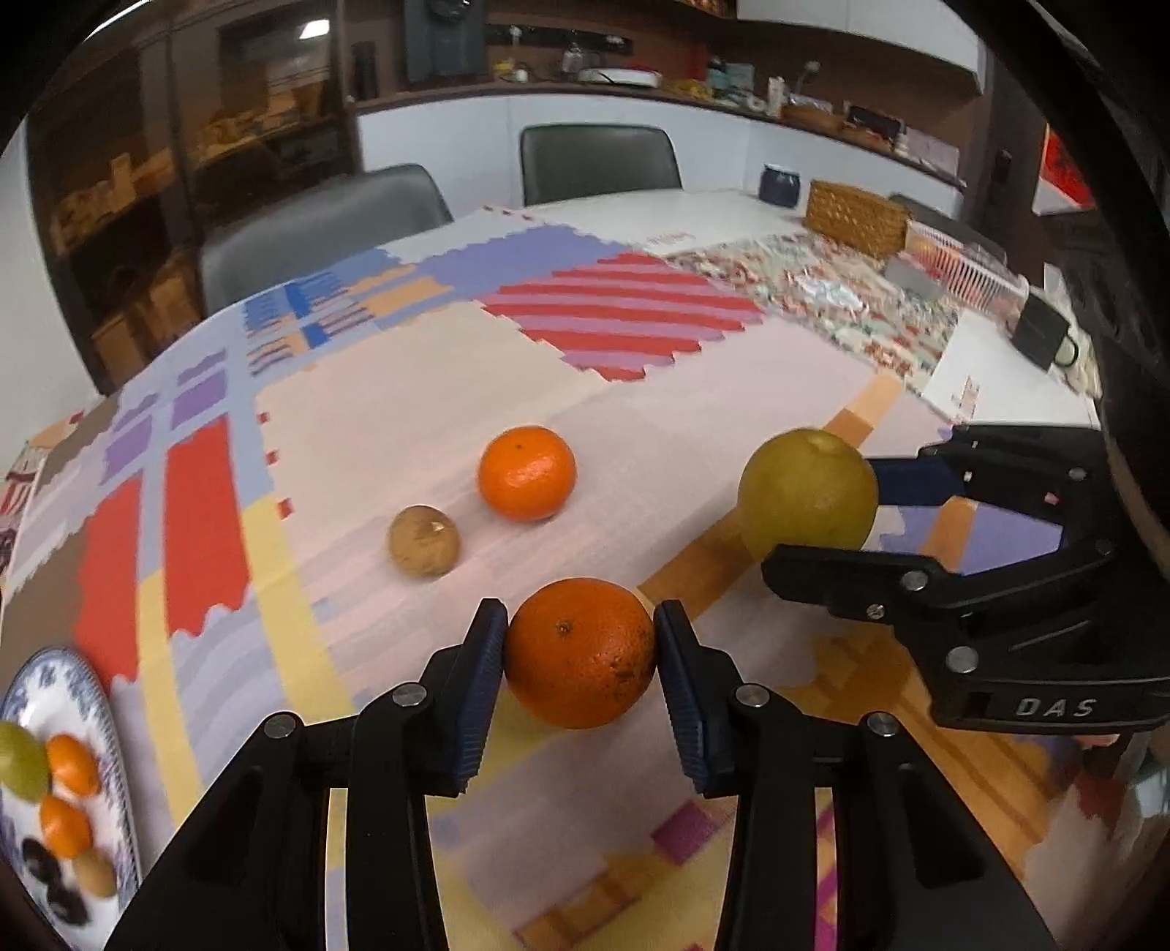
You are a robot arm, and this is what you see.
width (the mandarin): 4 cm.
Euclidean the orange at (580,652)–the small brown fruit at (423,541): 8 cm.
dist the dark blue jar at (782,183) to the wicker basket at (855,216): 24 cm.
the orange/the dark blue jar closer to camera: The orange.
